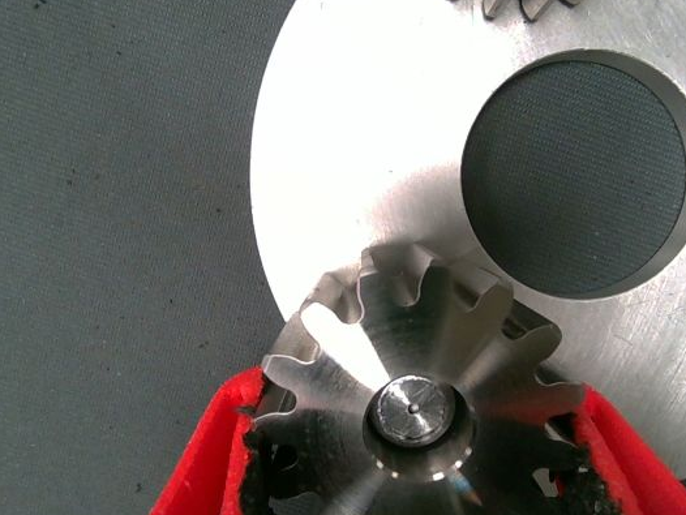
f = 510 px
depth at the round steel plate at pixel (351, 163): 4.2 inches
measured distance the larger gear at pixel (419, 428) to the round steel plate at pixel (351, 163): 2.2 inches
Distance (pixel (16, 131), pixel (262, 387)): 3.3 inches
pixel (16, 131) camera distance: 4.6 inches
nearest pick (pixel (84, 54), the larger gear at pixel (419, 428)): the larger gear at pixel (419, 428)
